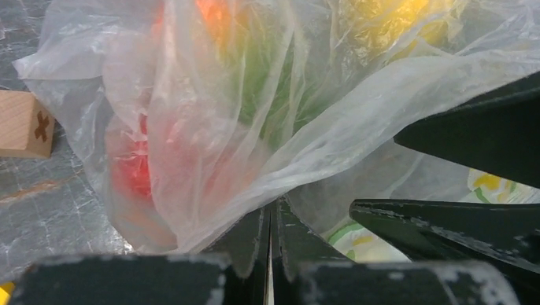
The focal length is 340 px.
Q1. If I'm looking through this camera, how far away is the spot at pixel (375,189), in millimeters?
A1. Around 234 mm.

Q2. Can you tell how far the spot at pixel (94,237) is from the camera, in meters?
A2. Around 0.195 m.

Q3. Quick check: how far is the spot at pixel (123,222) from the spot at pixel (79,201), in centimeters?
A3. Around 2.8 cm.

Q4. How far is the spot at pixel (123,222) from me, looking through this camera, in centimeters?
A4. Around 19.8 cm.

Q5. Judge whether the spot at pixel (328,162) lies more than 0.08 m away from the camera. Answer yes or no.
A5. Yes.

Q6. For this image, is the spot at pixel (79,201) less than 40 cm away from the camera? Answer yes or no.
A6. Yes.

